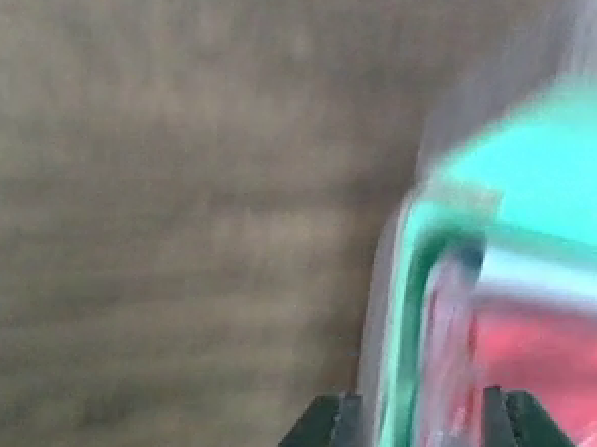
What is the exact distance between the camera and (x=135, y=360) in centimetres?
15.1

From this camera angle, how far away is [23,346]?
147 millimetres

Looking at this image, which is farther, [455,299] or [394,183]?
[394,183]

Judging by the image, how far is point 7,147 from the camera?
15.7 centimetres

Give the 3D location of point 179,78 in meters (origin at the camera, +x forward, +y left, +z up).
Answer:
(0.169, 0.024, 0.030)

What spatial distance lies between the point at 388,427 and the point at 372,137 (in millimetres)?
64

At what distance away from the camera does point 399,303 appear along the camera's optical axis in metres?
0.148

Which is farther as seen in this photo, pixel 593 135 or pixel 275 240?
pixel 275 240

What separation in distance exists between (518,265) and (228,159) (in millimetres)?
62

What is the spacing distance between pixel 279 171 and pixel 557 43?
0.258 feet

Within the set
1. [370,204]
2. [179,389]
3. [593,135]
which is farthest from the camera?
[370,204]

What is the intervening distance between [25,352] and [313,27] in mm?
90

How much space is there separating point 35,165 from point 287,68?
0.181ft

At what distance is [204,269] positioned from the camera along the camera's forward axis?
0.520 feet

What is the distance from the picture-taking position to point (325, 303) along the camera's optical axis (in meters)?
0.162

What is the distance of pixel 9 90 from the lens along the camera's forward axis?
16.0cm

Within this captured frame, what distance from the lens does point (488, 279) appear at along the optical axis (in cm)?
15.3

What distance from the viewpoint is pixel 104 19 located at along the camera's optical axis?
169 mm

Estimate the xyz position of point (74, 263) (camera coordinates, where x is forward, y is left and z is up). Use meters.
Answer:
(0.153, 0.040, -0.007)

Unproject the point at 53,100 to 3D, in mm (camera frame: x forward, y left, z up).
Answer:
(162, 47, 24)

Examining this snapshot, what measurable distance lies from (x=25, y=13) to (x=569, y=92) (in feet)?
0.374

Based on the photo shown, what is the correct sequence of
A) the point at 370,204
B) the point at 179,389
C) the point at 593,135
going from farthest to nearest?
the point at 370,204 > the point at 179,389 > the point at 593,135

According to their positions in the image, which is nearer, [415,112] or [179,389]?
[179,389]
